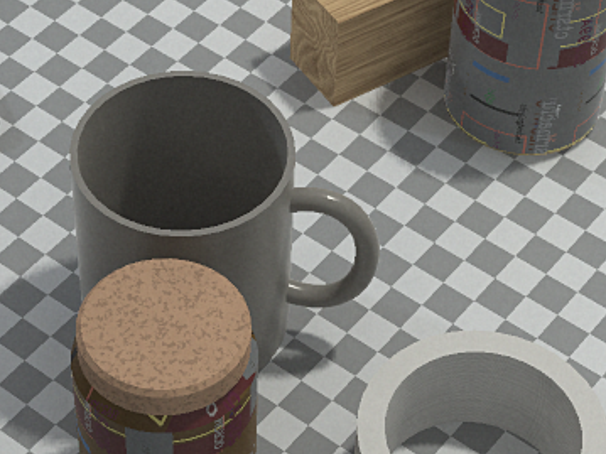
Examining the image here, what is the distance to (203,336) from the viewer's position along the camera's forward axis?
721 mm

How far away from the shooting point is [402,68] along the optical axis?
0.955m

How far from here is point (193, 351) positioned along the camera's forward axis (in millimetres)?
717

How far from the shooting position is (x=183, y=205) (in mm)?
872

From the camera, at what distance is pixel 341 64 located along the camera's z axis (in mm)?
926

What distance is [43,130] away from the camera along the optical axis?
92.9cm

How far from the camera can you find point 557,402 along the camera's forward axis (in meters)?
0.789

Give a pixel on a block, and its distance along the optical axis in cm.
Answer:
(378, 7), 91.2 cm

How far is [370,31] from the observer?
920 mm

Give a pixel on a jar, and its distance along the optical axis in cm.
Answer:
[166,399], 70.7 cm
